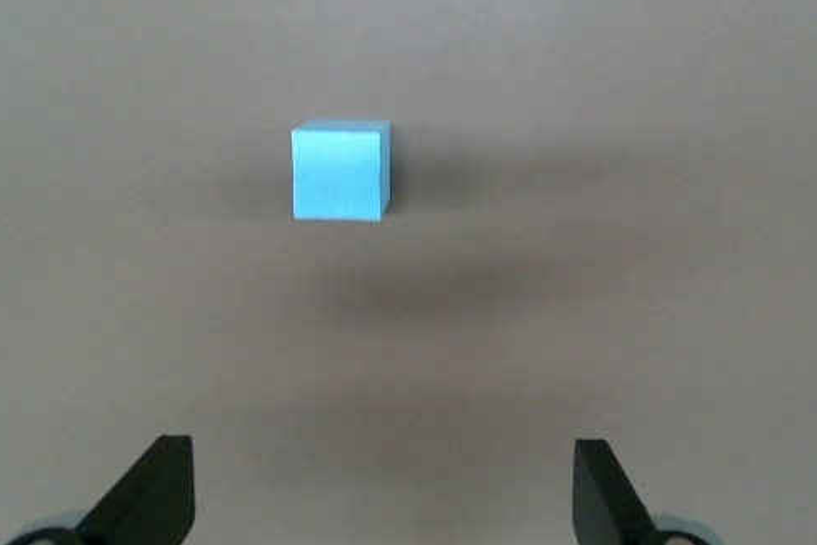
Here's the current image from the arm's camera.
<question>Could you tell me how far to the left or right the blue block is from the fingers? [mm] Roughly is fine.</question>
<answer>47 left</answer>
<question>How much more must the gripper move forward for its fingers to be level with the blue block? [mm] Roughly is fine. Just the number.</question>
<answer>282</answer>
<question>you need to point at the blue block - up or down in your camera picture?</question>
<answer>up</answer>
